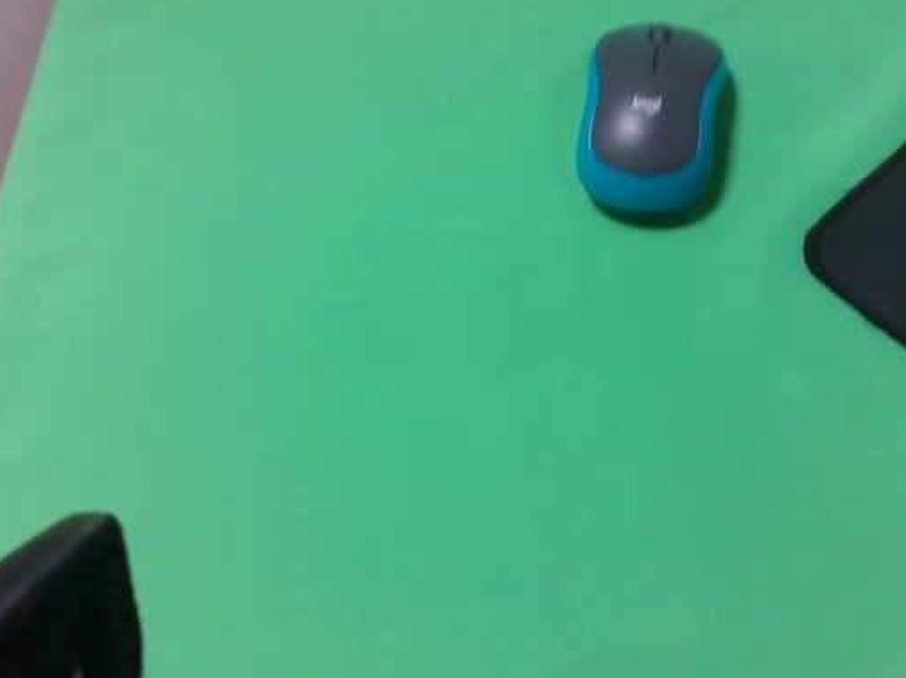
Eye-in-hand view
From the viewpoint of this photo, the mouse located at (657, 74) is 17.2 inches away.
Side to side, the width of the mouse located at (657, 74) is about 2.1 inches.
